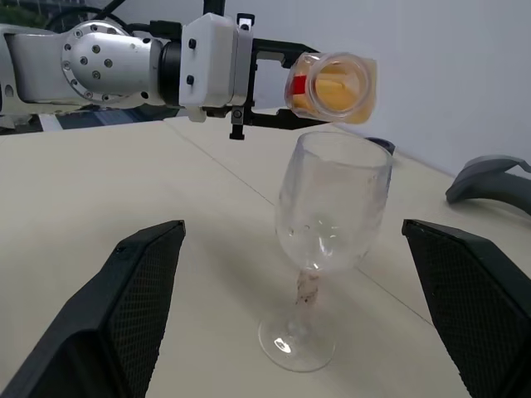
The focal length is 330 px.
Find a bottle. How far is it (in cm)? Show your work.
Location: (330, 87)
Endpoints: (286, 82), (375, 91)
Span in the image = √((375 − 286)² + (91 − 82)²) = 89 px
Real span ≈ 5.8 cm
Depth = focal length × real span ÷ span in the image = 330 × 5.8 ÷ 89 = 21.5 cm
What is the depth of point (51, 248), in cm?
33.7
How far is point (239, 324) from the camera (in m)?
0.284
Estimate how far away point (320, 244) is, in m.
0.203
